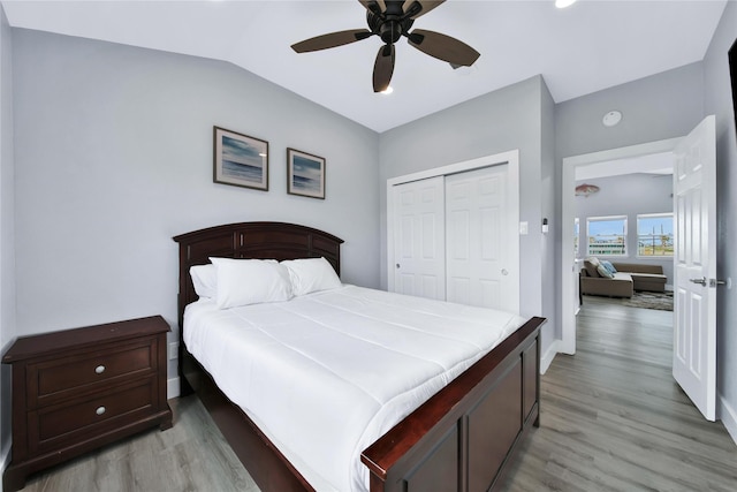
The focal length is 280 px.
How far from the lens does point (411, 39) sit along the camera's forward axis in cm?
172

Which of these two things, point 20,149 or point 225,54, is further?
point 225,54

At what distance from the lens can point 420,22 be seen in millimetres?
2115

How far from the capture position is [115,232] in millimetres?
2062

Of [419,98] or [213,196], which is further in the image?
[419,98]

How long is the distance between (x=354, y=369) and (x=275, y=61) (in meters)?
2.79

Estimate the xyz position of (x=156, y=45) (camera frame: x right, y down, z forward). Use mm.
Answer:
(-1661, -1567, 2191)

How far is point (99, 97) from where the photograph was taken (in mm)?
2008

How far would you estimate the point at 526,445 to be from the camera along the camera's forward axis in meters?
1.78

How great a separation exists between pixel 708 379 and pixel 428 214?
8.74 ft

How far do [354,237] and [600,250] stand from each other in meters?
8.02

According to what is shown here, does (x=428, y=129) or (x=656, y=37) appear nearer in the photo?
(x=656, y=37)

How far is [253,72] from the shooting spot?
110 inches

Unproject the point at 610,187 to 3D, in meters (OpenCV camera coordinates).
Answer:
(6.76, -1.64, 7.82)

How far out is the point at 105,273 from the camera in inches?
79.7

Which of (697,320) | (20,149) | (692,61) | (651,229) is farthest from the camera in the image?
(651,229)

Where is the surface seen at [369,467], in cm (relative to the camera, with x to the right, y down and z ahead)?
(0, 55, 70)

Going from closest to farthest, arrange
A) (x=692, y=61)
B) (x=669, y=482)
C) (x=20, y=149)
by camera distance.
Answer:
1. (x=669, y=482)
2. (x=20, y=149)
3. (x=692, y=61)

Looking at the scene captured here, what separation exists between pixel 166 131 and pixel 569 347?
4.53m

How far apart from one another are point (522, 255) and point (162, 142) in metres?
3.39

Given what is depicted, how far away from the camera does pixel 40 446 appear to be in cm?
152

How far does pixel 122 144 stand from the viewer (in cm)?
209

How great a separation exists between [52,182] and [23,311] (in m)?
0.84
